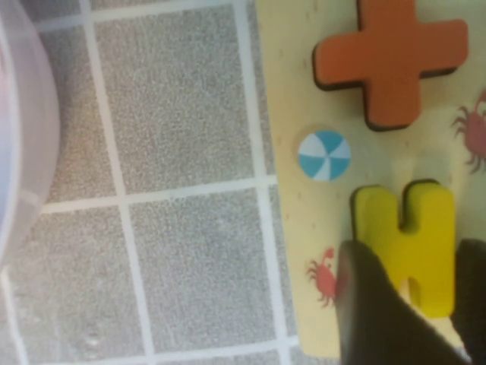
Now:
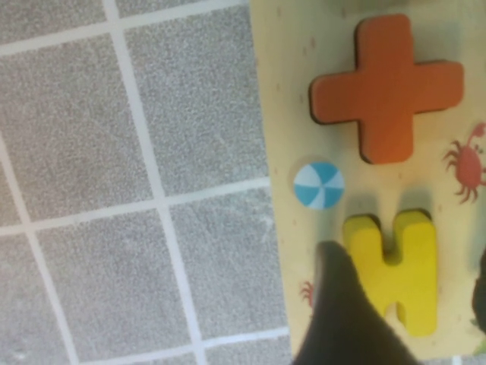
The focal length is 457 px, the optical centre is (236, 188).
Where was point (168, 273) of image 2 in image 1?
[260, 259]
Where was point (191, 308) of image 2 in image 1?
[281, 299]
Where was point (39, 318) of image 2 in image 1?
[118, 300]
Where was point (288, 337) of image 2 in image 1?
hidden
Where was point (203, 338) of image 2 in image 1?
[288, 335]
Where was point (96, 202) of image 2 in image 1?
[194, 178]
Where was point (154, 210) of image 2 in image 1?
[253, 189]
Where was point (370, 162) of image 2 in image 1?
moved
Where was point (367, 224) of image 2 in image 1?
moved
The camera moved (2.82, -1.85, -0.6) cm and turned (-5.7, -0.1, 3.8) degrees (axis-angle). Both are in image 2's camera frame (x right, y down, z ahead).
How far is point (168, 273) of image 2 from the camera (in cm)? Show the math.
Same point in image 1: (260, 259)
Lens distortion: small
Without the rotation = (260, 259) rotated by (5.7, 0.1, -3.8) degrees = (264, 211)
Disparity in x = 264 - 168 = 96 px
Pixels from centre = 264 - 236 = 28 px
Depth = (focal length · move right - pixels from centre · move ahead) / disparity = (457 · 2.82 - 28 · (-0.6)) / 96 = (1288.74 - (-16.8)) / 96 = 1305.54 / 96 = 13.6 cm
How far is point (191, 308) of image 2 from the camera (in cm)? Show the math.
Same point in image 1: (281, 299)
Lens distortion: small
Without the rotation = (281, 299) rotated by (5.7, 0.1, -3.8) degrees = (287, 249)
Disparity in x = 287 - 191 = 96 px
Pixels from centre = 287 - 236 = 51 px
Depth = (focal length · move right - pixels from centre · move ahead) / disparity = (457 · 2.82 - 51 · (-0.6)) / 96 = (1288.74 - (-30.6)) / 96 = 1319.34 / 96 = 13.7 cm
